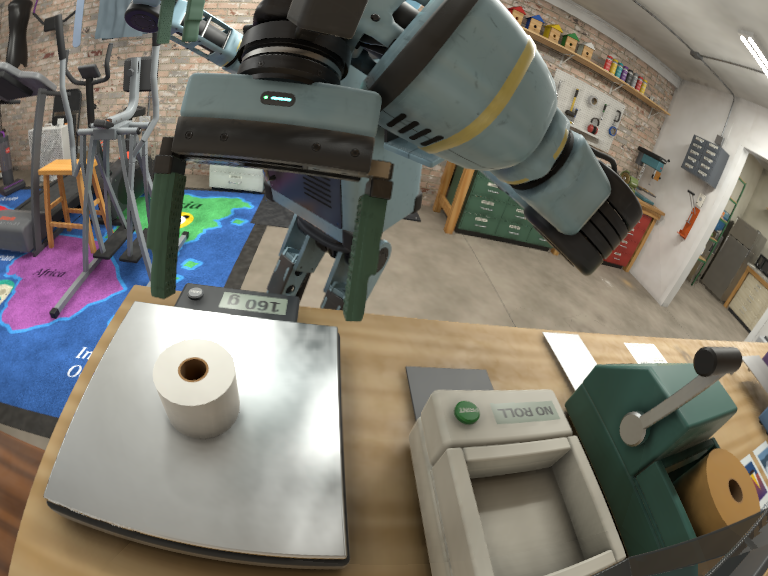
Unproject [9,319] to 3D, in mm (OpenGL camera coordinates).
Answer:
(-2090, -176, -1159)

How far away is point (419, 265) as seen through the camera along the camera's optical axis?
2556mm

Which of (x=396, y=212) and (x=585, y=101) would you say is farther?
(x=585, y=101)

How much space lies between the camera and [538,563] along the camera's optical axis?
0.24 meters

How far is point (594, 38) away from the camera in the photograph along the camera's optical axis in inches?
99.22

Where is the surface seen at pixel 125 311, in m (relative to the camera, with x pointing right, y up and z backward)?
(-0.396, -0.036, -0.439)

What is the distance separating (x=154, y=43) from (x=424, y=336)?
1642 millimetres

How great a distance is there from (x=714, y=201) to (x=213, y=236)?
470.8cm

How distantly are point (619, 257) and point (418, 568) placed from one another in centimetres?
430.8

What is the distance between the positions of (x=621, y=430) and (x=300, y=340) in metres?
0.42

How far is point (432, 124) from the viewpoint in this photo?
195 mm

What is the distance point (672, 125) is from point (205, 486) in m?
5.02

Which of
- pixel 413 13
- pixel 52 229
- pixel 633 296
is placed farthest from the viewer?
pixel 633 296

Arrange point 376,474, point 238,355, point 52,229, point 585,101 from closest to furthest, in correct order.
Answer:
1. point 376,474
2. point 238,355
3. point 52,229
4. point 585,101

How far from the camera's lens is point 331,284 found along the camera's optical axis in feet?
3.04

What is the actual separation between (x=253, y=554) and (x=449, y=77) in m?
0.36

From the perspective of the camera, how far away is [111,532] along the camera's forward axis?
0.631 ft

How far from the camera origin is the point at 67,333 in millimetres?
1270

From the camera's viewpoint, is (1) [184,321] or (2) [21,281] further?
(2) [21,281]

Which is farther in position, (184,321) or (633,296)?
(633,296)

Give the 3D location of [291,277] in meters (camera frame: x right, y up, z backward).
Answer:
(-0.272, 0.031, -1.012)

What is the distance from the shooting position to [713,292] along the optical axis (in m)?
4.29

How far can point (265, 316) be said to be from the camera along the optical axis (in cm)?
45.7
